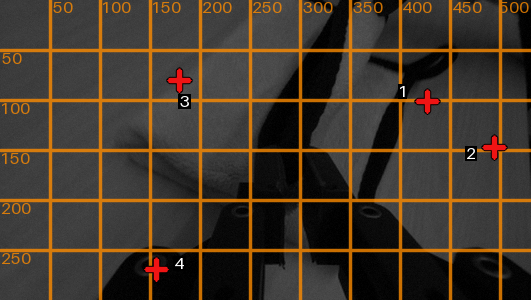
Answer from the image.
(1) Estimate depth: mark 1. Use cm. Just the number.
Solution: 24.3
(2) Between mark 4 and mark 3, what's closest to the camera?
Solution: mark 4
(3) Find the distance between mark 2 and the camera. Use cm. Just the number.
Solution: 22.7
